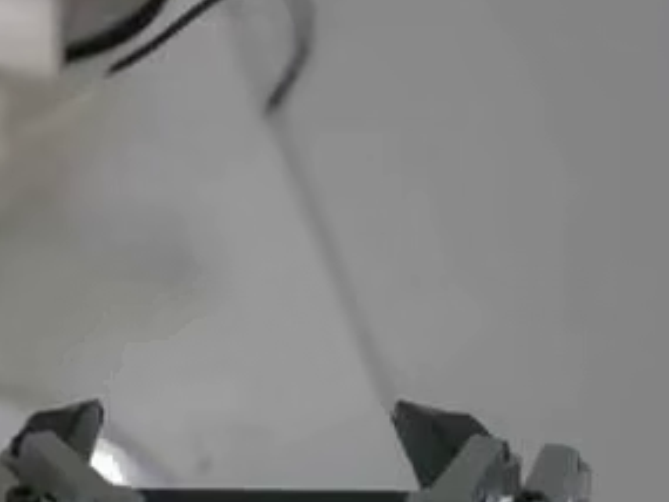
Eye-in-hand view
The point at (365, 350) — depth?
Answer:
Around 49.0cm.
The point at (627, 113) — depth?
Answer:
Around 46.9cm.
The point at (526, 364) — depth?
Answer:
Around 48.5cm.
